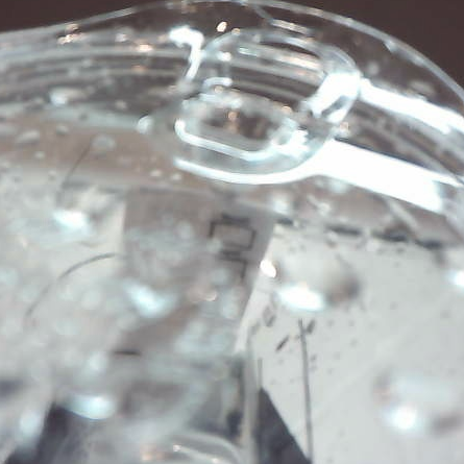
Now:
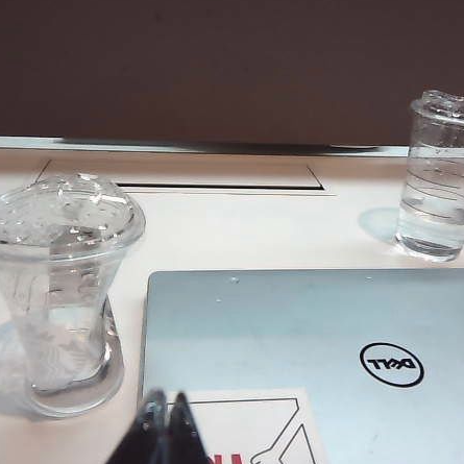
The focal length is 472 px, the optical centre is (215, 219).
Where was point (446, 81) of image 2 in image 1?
out of view
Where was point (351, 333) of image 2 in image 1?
out of view
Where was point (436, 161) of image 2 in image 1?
out of view
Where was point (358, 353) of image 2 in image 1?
out of view
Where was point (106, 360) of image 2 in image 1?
out of view
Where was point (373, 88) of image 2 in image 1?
out of view
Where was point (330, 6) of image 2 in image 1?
out of view
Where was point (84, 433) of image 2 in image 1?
out of view
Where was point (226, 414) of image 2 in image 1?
out of view
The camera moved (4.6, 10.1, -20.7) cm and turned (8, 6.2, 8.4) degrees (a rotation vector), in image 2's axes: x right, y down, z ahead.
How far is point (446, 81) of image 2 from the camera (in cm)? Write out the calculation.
Match in image 1: out of view, so can't triangulate
Depth by eye ~ 70.9 cm
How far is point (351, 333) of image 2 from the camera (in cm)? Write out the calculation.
Match in image 1: out of view, so can't triangulate
Depth by eye ~ 34.1 cm
